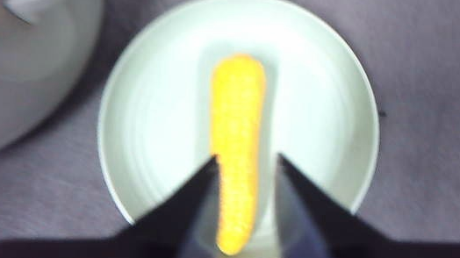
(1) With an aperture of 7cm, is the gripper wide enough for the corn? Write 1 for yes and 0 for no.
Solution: 1
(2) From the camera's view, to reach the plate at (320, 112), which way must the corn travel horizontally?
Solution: right
